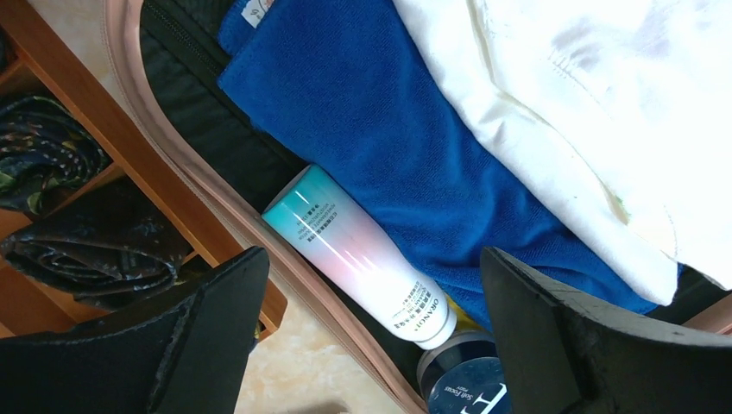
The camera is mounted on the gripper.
(1) Determine the distance from point (293, 245) to point (158, 372). (Unit: meters)
Solution: Around 0.137 m.
(2) Which is farther from the spot the photo was taken from, point (105, 194) or point (458, 165)?
Solution: Point (105, 194).
(3) What depth does the camera see point (201, 308) at? (Unit: meters)
Solution: Around 0.093 m.
(4) Find the distance between point (173, 179) and the camera. (Unit: meters)
Solution: Around 0.299 m.
(5) How much is the distance from point (201, 308) to point (458, 165)? (Unit: meters)
Solution: Around 0.160 m.
(6) For the log: distance between point (105, 194) and point (209, 173)? (Unit: meters)
Solution: Around 0.122 m.
(7) Report the depth value at point (209, 173). (Unit: meters)
Solution: Around 0.213 m.
